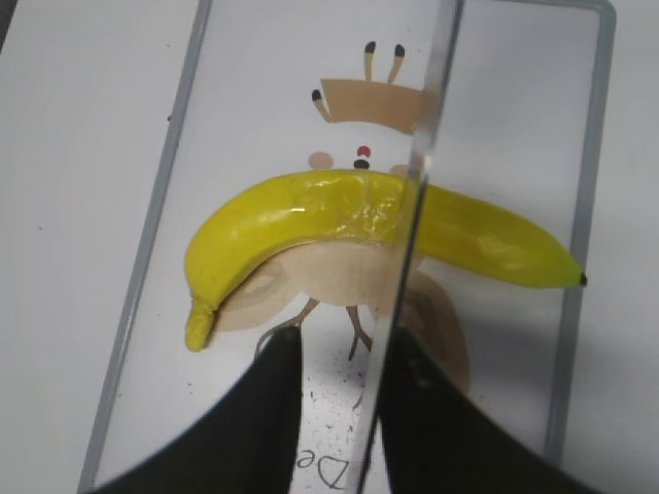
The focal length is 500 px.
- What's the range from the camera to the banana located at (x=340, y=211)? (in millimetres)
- The depth is 233 mm.
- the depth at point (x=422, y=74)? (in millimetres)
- Around 254 mm.
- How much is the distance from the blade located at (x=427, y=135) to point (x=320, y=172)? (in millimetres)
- Around 56 mm.
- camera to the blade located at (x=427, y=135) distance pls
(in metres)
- Roughly 0.250 m.
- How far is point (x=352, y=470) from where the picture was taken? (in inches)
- Point (x=352, y=470) sits about 9.4 in away.
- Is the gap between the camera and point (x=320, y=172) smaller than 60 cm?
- Yes.
